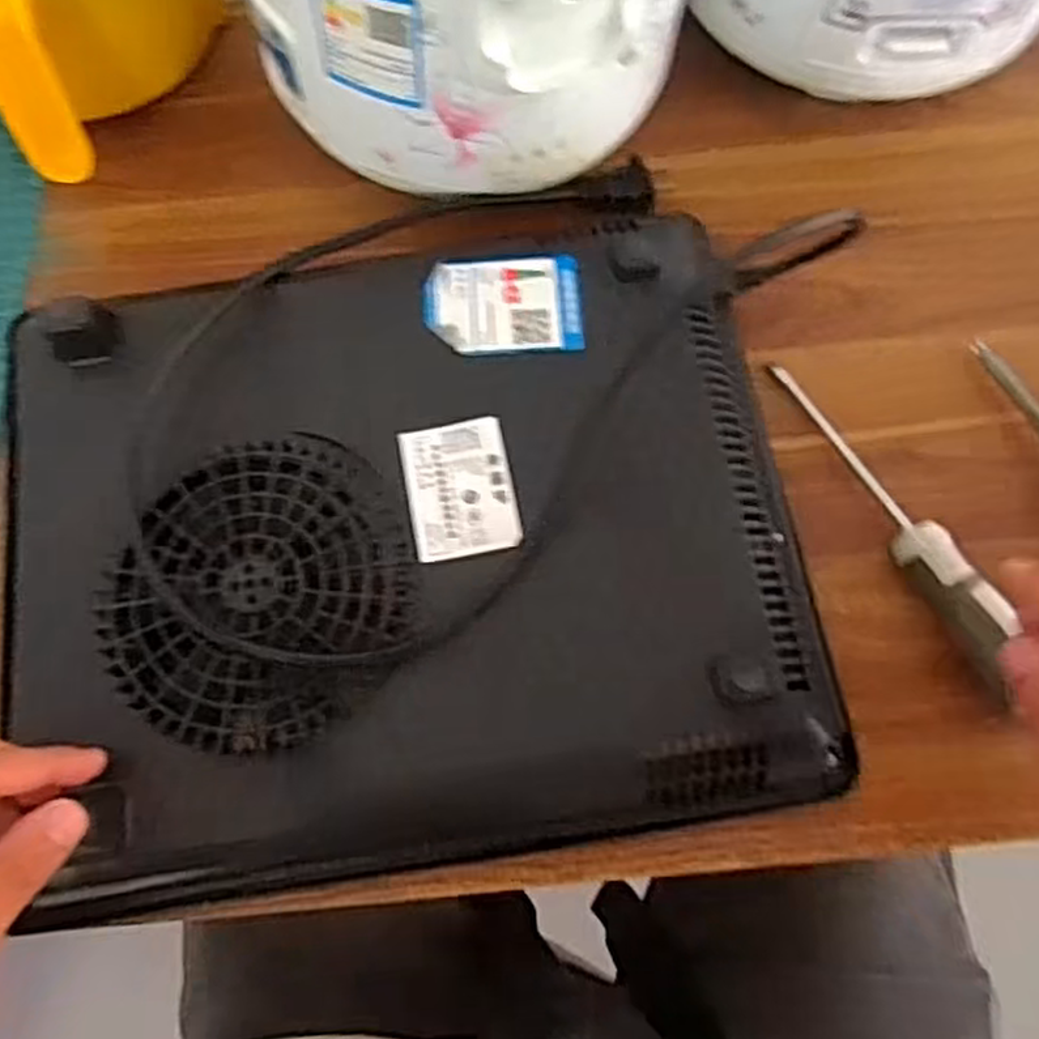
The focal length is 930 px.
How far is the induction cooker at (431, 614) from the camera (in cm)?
38.9
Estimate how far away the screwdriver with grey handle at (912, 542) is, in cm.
40.7
